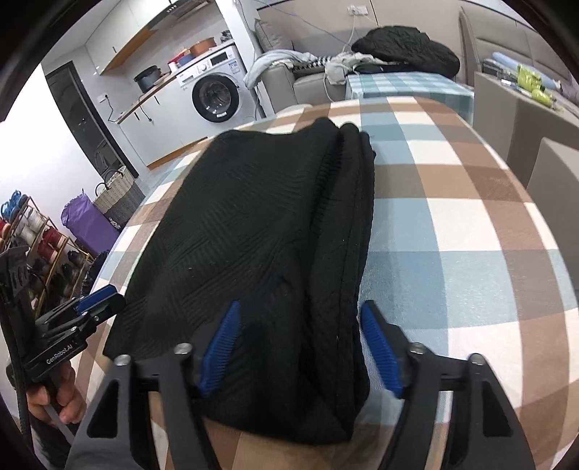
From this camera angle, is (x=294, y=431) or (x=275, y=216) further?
(x=275, y=216)

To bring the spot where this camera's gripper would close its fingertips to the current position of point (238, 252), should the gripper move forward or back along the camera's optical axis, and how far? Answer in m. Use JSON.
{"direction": "forward", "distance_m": 0.036}

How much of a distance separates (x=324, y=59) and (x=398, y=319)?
1.809 meters

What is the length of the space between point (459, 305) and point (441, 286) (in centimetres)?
2.2

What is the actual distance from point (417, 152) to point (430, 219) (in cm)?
13.4

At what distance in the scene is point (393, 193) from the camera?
21.7cm

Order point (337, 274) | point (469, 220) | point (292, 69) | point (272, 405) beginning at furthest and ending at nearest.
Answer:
point (292, 69) → point (469, 220) → point (337, 274) → point (272, 405)

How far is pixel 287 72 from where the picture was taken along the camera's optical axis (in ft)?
4.118

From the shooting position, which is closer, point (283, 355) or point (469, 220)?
point (283, 355)

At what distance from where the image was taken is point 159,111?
1695 mm

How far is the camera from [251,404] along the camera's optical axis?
92 millimetres

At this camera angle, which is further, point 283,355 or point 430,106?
point 430,106

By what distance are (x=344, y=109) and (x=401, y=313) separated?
1.470 feet

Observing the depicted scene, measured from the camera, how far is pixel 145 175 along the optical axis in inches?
83.28

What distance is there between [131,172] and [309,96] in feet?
8.162

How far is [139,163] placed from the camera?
223.4 cm

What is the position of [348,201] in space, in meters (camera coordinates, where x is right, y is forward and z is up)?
(0.038, 0.166, 0.037)

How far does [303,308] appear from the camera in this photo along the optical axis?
121 mm

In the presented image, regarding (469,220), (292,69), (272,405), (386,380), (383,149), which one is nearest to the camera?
(386,380)

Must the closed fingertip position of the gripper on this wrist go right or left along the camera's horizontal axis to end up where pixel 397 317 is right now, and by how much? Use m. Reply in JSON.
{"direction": "right", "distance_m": 0.070}

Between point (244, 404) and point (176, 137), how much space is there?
8.693ft

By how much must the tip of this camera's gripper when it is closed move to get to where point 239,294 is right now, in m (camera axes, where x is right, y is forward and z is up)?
(-0.041, 0.013, 0.006)

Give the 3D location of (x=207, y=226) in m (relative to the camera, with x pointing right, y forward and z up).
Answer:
(-0.084, 0.191, 0.021)

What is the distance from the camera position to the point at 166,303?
0.153 meters

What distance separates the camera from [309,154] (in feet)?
0.688

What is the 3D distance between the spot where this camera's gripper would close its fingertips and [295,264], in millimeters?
28

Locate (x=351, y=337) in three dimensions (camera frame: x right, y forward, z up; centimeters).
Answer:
(2.8, 10.8, -4.7)
